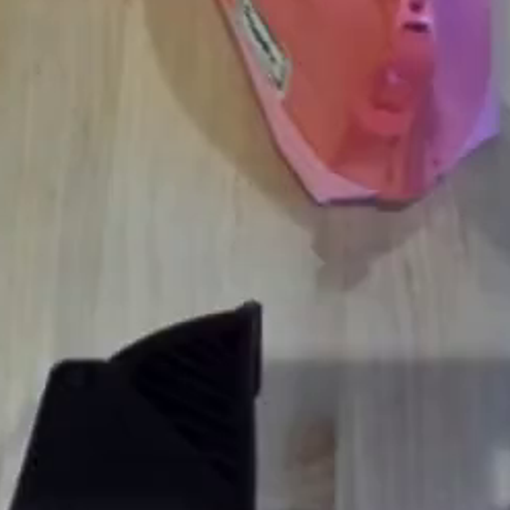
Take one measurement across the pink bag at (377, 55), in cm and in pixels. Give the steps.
True size ≈ 8.8 cm
Edge pixels: (242, 55), (490, 55)
Size in the image = 490 − 242 = 248 px
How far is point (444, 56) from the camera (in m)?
0.23
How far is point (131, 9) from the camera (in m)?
0.30
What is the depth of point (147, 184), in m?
0.29
